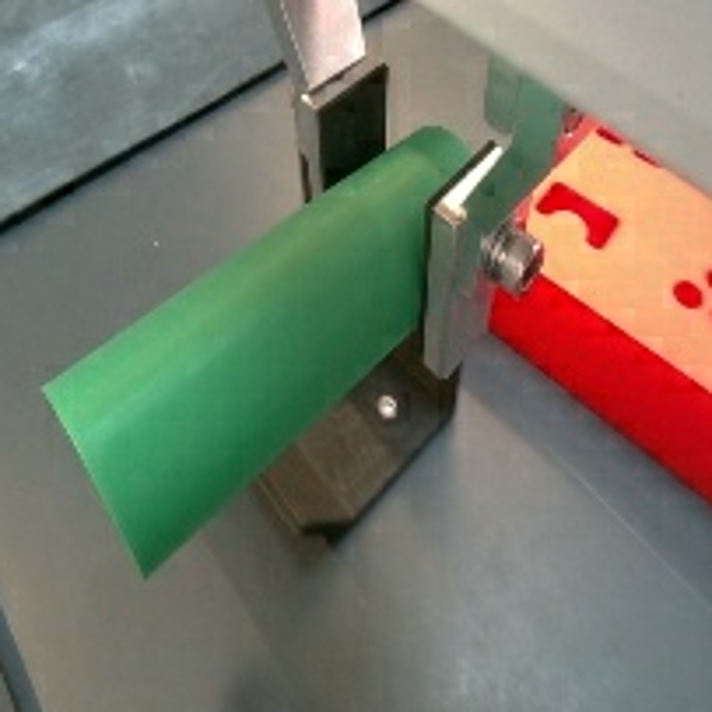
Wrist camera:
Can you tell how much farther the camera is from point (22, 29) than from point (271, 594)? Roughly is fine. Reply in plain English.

141 mm behind.

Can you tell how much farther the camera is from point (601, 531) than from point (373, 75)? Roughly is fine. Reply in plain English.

112 mm behind.

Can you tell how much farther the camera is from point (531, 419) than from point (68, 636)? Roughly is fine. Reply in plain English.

47 mm behind.

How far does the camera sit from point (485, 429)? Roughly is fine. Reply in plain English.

Around 293 mm.

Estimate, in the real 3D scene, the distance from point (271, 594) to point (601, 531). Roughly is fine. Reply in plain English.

Approximately 161 mm.

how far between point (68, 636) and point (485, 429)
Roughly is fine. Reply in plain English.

Around 217 mm.

